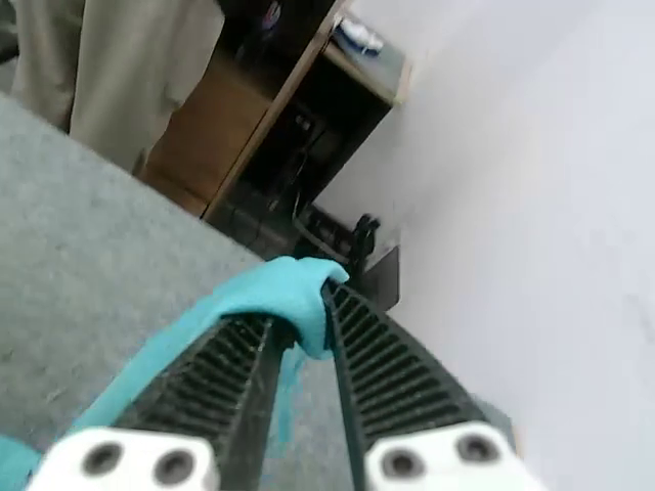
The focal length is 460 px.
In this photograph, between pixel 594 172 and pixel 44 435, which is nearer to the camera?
pixel 44 435

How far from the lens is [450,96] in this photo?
56.33 inches

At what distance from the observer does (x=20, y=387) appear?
14.88 inches

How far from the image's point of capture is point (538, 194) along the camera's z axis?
3.059ft

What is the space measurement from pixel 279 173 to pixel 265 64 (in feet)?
1.741

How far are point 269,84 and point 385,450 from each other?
3.948 ft

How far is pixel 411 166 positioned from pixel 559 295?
2.725ft

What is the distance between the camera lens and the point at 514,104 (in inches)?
45.58

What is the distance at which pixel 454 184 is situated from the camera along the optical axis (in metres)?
1.256

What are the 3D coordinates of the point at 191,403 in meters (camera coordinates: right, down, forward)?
(-0.025, 0.032, 0.089)

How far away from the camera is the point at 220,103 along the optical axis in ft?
3.792

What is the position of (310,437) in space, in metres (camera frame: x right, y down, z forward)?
(-0.012, 0.214, 0.501)

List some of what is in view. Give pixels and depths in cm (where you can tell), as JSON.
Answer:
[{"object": "teal shirt", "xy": [277, 281]}, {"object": "white wall", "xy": [512, 205], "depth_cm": 99.5}, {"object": "wooden cabinet", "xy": [247, 134], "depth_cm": 120.5}]

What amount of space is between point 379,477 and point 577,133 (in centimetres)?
99.7

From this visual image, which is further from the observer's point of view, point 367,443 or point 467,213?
point 467,213

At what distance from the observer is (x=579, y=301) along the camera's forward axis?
2.350 ft

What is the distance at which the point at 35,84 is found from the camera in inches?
34.61

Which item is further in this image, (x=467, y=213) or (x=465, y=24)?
(x=465, y=24)
